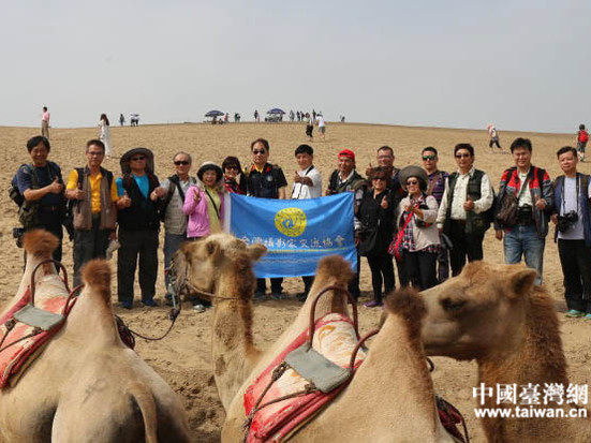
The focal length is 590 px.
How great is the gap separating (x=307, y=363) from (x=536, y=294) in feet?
3.98

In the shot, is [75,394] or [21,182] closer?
[75,394]

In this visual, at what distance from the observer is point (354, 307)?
331cm

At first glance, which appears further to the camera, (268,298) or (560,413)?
(268,298)

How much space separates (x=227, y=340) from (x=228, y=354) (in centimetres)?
9

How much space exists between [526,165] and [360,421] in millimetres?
5744

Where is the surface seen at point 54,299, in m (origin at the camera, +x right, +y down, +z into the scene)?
(-1.68, 0.55, 4.16)

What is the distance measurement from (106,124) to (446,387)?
66.8ft

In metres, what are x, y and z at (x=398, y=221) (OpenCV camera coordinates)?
(1.33, 0.00, 7.65)

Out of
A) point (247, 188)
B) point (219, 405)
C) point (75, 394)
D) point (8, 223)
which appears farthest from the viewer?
point (8, 223)

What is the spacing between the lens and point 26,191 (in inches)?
279

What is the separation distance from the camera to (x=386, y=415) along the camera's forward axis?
2400 millimetres

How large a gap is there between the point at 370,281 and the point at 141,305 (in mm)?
4040

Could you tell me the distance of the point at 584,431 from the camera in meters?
2.81

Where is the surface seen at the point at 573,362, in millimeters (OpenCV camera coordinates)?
(2936, 1485, 6234)

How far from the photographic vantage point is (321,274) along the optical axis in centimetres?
342

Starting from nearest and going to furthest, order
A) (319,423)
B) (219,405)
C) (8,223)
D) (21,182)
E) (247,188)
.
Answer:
(319,423) < (219,405) < (21,182) < (247,188) < (8,223)

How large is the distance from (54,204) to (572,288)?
6.72m

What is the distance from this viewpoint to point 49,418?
3.38 m

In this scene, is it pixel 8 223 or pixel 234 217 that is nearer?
pixel 234 217

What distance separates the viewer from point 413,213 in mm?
7406

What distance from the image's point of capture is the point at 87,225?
758 cm

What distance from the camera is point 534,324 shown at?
2947 mm
